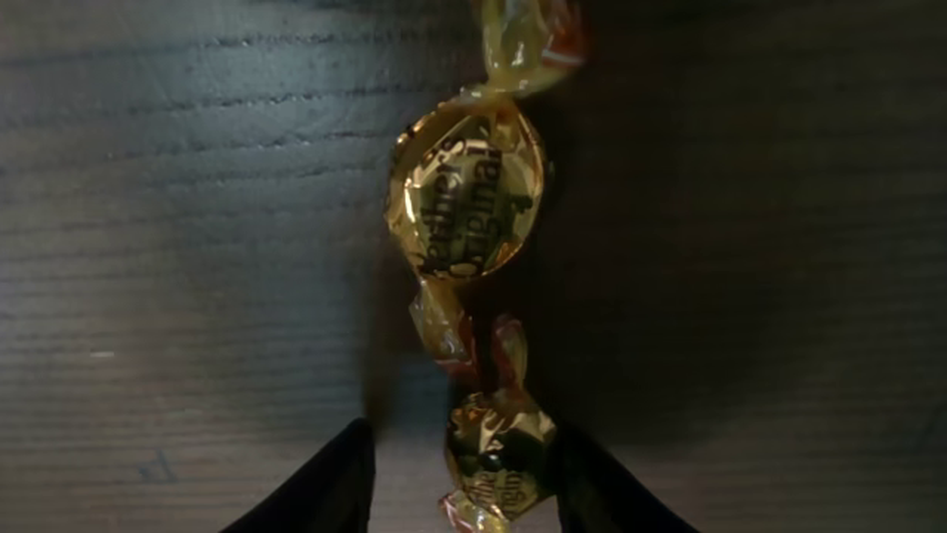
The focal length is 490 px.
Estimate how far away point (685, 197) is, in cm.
7.8
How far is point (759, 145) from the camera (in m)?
0.074
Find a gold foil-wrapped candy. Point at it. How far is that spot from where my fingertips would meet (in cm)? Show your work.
Where the fingertips would meet: pixel (472, 420), depth ≈ 9.9 cm
Gold foil-wrapped candy: pixel (468, 172), depth ≈ 6.2 cm
Ahead = object depth - fingertip depth = 6.2 - 9.9 = -3.7 cm
Right of the fingertips ≈ -0.1 cm
Down from the fingertips ≈ -4.3 cm
Straight-line distance = √(ahead² + right² + down²) = √((-3.7)² + (-0.1)² + (-4.3)²) = 5.7 cm
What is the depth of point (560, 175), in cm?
7.6
